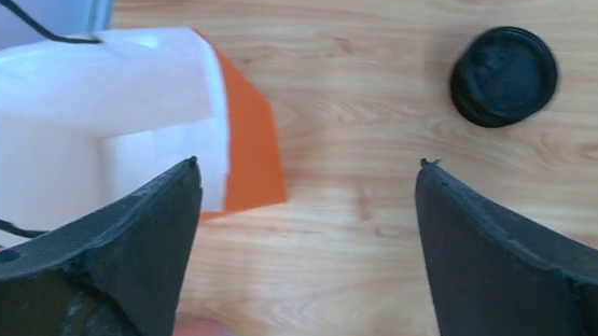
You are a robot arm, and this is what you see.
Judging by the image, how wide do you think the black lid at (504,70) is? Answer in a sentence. That'd be about 102 mm.
